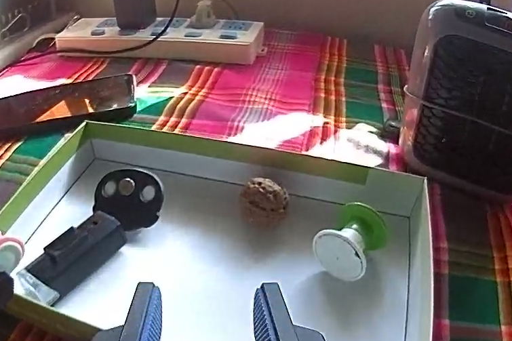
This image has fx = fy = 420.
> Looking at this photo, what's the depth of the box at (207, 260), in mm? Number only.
244
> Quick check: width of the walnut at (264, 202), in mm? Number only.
30
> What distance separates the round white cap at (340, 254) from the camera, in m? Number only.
0.214
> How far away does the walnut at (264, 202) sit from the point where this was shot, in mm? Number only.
243
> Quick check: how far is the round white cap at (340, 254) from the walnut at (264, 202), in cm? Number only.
5.5
